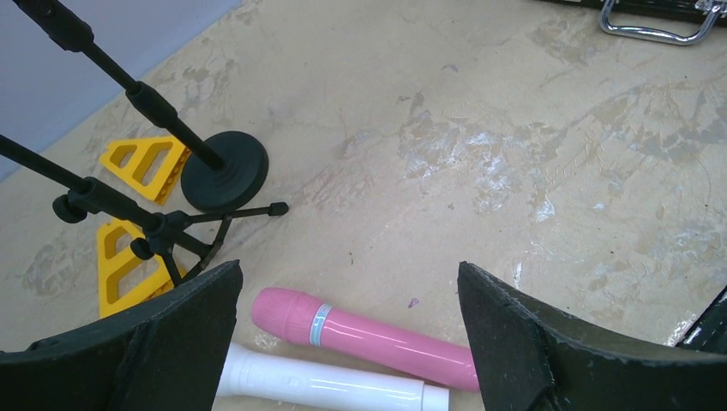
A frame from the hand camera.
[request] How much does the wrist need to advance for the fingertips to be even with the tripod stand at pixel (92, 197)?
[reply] Approximately 3.8 inches.
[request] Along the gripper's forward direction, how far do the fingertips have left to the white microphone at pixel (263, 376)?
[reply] Approximately 0.7 inches.
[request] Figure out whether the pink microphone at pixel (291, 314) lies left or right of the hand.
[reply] Left.
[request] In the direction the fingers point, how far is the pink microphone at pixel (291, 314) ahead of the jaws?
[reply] Approximately 2.4 inches.
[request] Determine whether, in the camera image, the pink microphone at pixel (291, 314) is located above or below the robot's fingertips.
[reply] Below.
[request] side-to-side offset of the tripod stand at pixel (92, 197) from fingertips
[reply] Left: 7.4 inches.
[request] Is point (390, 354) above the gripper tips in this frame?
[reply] No.
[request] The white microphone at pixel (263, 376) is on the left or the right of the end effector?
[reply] Left.
